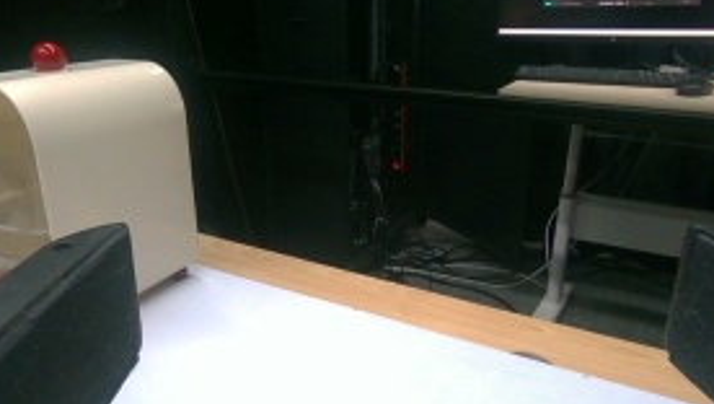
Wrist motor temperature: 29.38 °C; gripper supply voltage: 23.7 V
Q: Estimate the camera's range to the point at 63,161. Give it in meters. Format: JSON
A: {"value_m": 0.409}
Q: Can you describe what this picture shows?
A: A robot gripper's dark fingers are over a wooden table with a white surface and a cream-coloured curved box, with a dark area behind containing cables and a desk with a keyboard.
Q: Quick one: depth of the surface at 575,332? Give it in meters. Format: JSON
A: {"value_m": 0.516}
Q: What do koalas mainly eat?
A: Koalas mainly eat eucalyptus leaves.
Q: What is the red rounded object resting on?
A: It is on top of the cream-coloured box with the curved edge.
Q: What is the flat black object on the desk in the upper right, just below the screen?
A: It is a computer keyboard.
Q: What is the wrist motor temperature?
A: 29.38 °C
